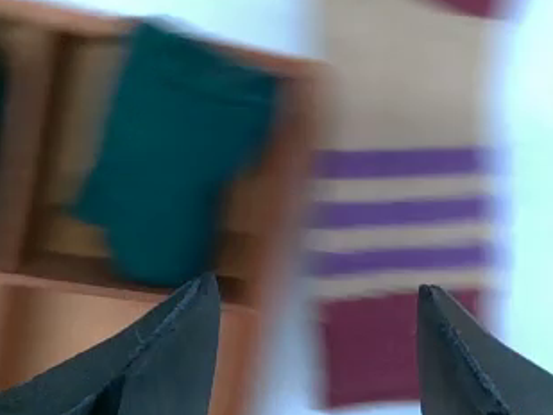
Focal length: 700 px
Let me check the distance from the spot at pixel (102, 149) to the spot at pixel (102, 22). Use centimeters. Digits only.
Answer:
4.4
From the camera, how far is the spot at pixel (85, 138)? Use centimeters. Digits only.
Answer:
26.9
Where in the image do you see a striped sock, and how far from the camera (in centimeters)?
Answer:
(401, 192), 28.4 cm
